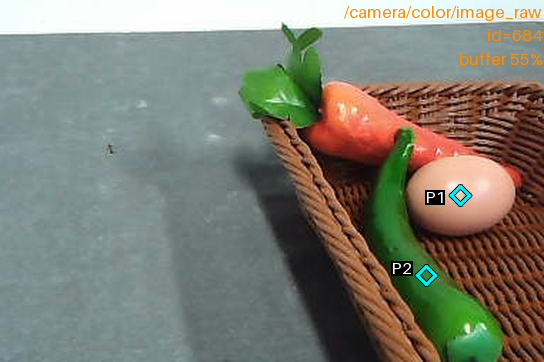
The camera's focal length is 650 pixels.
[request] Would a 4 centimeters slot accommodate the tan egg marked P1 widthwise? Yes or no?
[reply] No
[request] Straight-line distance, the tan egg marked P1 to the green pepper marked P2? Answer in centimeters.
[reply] 8 centimeters
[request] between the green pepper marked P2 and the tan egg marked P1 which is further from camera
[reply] The tan egg
